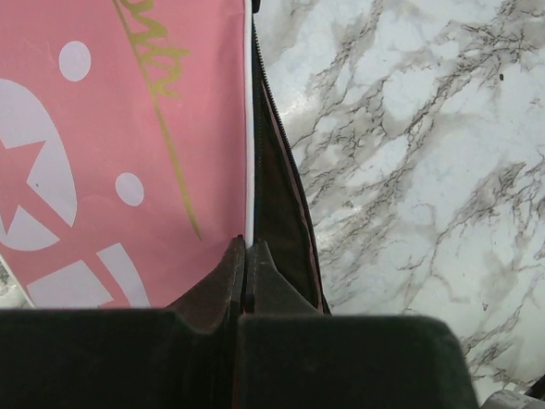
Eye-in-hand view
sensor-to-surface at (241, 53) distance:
7 inches.
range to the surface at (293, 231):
10 inches.
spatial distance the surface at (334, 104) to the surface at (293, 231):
5 inches.
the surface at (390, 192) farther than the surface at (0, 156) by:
4 inches.
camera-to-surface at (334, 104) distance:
12 inches.
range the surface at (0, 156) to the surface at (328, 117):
10 inches.
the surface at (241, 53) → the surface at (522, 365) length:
17 inches.
